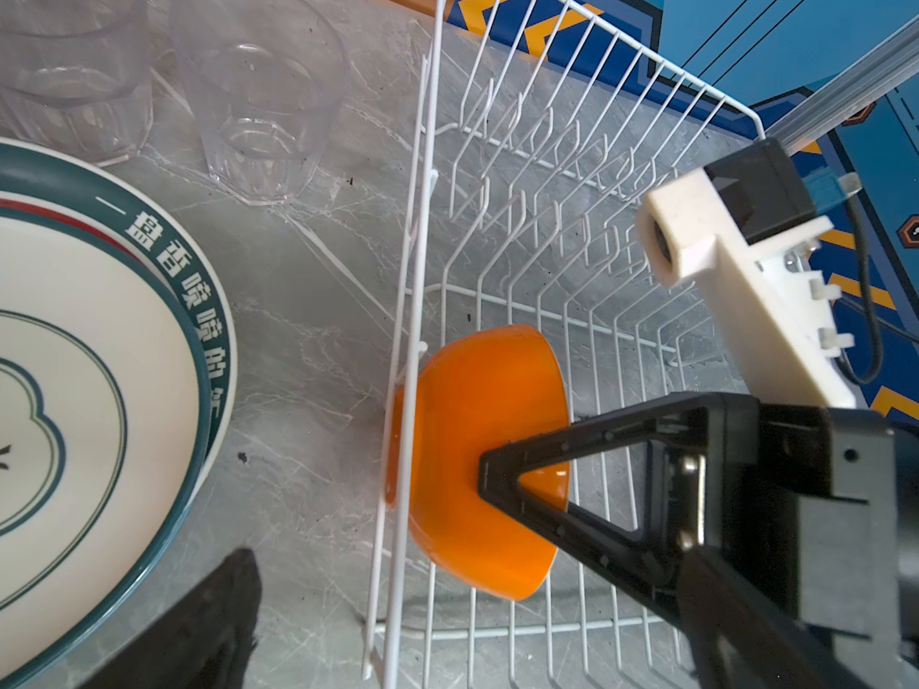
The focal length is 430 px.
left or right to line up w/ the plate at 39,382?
left
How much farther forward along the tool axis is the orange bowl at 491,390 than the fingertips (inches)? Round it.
3
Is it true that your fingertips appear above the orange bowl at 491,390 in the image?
no
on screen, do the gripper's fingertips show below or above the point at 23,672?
above
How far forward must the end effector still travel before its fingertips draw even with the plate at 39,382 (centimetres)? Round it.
9
